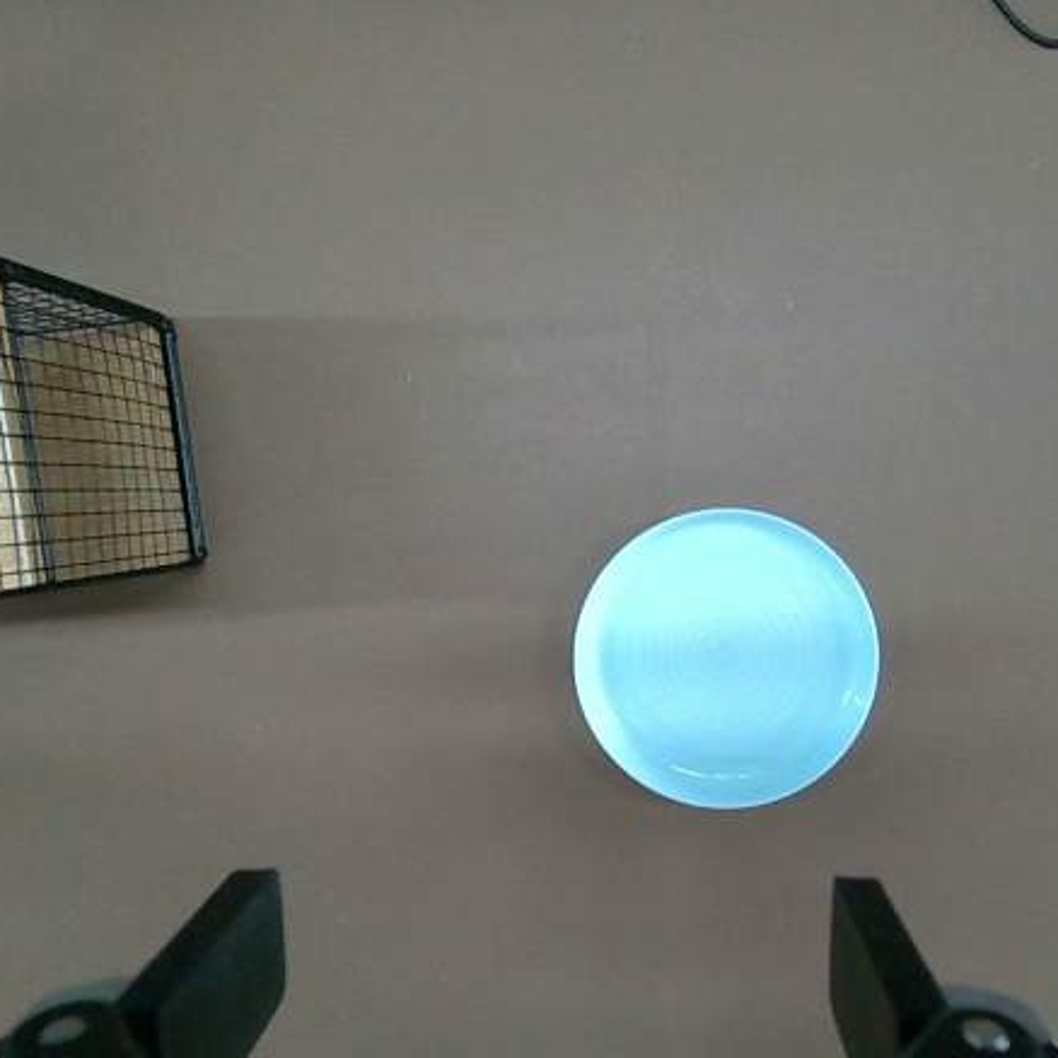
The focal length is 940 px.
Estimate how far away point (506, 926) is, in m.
0.61
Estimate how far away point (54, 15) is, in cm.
56.8
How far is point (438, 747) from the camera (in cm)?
60.0
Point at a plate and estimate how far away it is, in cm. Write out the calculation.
Position in the image: (728, 641)
Endpoints: (620, 765), (833, 551)
Apparent size = √((833 − 620)² + (765 − 551)²) = 302 px
True size ≈ 18.6 cm
Distance = focal length × true size ÷ apparent size = 940 × 18.6 ÷ 302 = 57.9 cm
